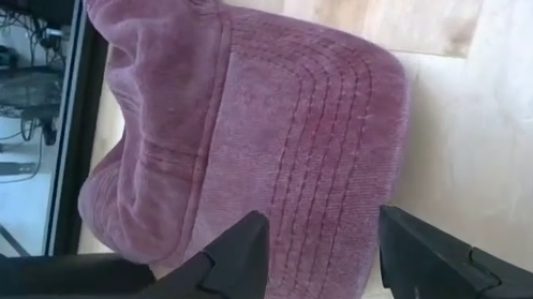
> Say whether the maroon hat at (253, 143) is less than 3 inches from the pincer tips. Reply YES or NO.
YES
